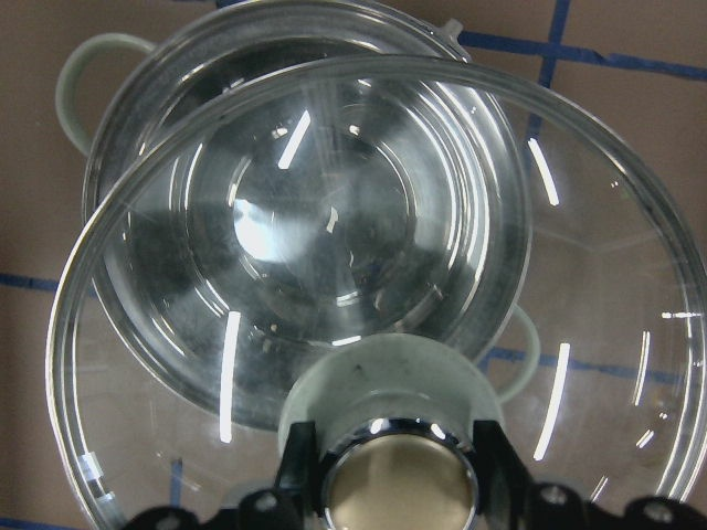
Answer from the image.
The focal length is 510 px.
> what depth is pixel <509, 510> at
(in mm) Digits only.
119
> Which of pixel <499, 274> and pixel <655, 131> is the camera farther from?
pixel <655, 131>
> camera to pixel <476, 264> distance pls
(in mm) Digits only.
294
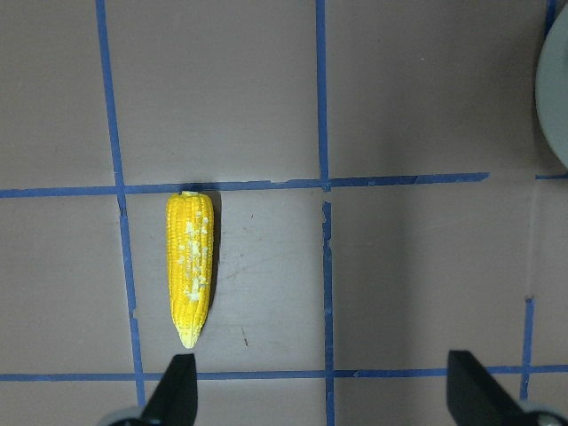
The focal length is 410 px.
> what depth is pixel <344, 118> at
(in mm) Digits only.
461
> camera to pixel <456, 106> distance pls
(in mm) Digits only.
454
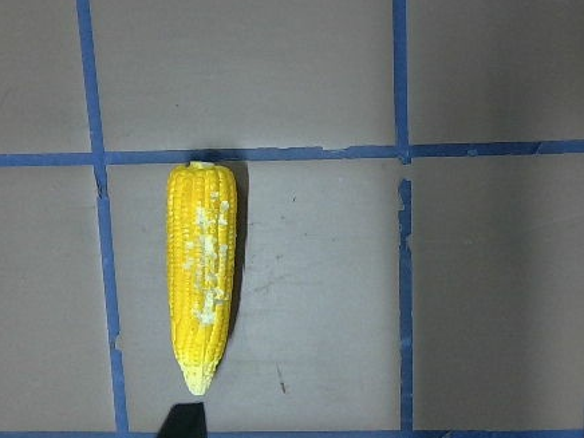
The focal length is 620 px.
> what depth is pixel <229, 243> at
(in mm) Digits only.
475
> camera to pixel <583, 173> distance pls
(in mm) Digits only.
461
